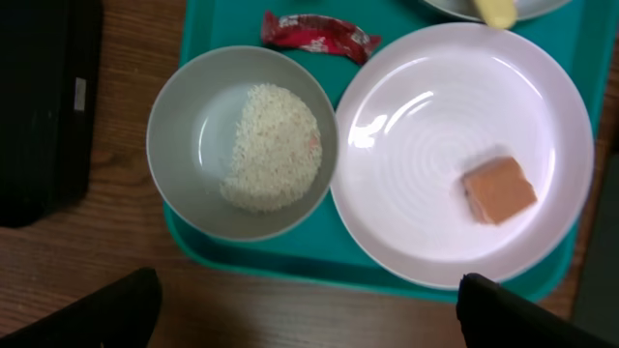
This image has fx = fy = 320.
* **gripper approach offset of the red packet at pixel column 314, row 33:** 18 centimetres
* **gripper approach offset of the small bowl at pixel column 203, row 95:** 15 centimetres
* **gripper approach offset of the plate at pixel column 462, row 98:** 17 centimetres
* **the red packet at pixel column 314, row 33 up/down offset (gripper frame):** Up: 6 centimetres
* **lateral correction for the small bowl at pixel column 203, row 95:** Left
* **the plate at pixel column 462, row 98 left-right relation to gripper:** Right
